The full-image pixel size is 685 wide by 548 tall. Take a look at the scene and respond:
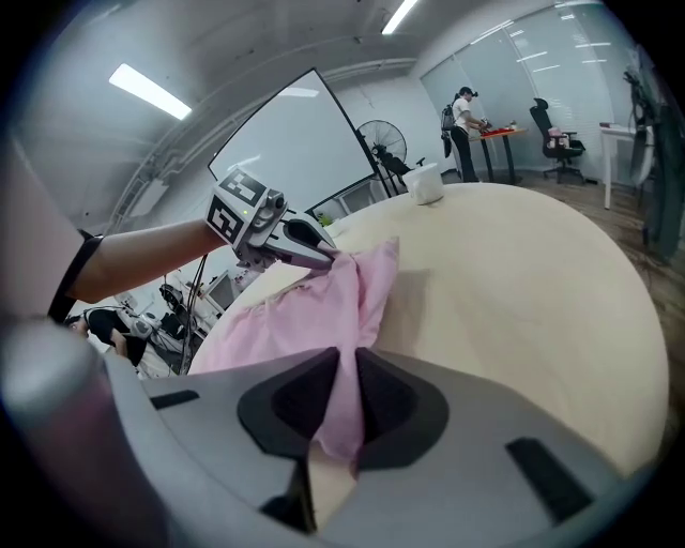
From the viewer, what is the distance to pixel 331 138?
0.919 metres

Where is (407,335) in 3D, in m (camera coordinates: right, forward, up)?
(0.058, 0.147, -0.064)

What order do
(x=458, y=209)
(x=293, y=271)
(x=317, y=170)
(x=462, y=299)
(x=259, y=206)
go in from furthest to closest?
(x=317, y=170) > (x=293, y=271) > (x=458, y=209) > (x=259, y=206) > (x=462, y=299)

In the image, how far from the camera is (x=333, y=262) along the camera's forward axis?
0.240 meters

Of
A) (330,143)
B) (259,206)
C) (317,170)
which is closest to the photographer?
(259,206)

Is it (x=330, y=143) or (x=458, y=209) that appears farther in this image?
(x=330, y=143)

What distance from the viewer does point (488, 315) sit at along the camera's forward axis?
0.116 metres

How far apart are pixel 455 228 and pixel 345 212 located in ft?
10.256

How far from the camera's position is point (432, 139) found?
110.76 inches

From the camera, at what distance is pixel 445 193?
15.44 inches

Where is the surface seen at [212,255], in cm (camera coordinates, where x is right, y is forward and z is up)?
(-283.2, 276.6, 31.8)

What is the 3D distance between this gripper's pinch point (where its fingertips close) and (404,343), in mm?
72

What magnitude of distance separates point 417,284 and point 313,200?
1199 mm

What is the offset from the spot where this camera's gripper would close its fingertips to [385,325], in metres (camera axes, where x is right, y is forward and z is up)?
(0.048, 0.064, -0.008)

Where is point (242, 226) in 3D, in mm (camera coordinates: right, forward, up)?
(-127, 170, 53)

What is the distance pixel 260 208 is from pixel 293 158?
1.126 metres

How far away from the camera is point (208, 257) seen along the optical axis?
2.757 metres

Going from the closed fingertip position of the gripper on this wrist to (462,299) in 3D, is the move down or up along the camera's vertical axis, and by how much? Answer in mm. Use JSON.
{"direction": "up", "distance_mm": 24}

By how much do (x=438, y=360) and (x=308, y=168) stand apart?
1.296m

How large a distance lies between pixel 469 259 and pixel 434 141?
14.238ft

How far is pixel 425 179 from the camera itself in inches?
13.41

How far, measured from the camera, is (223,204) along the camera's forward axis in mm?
155

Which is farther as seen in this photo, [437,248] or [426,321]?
[437,248]

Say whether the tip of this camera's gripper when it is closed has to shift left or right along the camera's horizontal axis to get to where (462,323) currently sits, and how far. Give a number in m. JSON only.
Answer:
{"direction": "right", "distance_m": 0.111}

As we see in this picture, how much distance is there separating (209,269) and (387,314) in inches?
159.63

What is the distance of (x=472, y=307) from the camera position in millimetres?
131

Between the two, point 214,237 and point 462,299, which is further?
point 214,237
